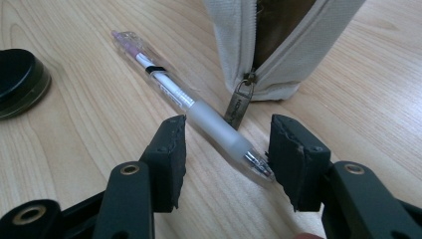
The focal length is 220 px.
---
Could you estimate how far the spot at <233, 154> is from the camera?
104 mm.

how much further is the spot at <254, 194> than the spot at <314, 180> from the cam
33 mm.

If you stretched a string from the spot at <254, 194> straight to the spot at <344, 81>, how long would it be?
90 mm.

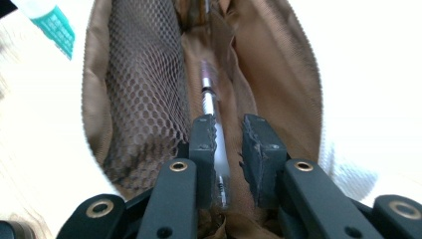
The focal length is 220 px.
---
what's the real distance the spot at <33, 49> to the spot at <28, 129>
134 mm.

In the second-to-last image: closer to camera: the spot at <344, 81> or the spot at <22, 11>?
The spot at <344, 81>.

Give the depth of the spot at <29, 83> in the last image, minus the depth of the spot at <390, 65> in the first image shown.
113 mm.

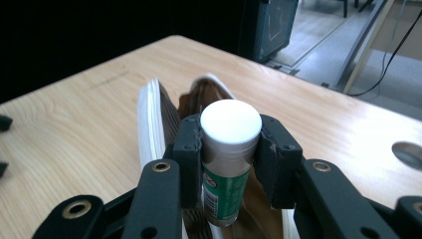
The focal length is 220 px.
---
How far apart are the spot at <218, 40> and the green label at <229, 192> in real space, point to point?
1441 mm.

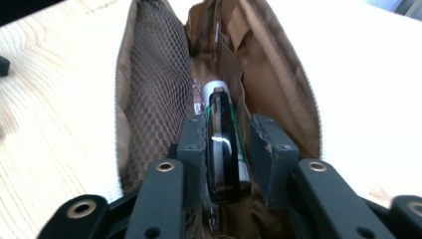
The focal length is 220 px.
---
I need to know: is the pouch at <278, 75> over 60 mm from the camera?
Yep.

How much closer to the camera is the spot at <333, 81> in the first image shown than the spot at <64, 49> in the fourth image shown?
157 mm.

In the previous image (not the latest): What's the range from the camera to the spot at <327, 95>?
380 mm.

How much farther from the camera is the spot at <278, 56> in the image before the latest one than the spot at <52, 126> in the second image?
1682 mm.

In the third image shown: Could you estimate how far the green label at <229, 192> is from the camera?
111 mm.

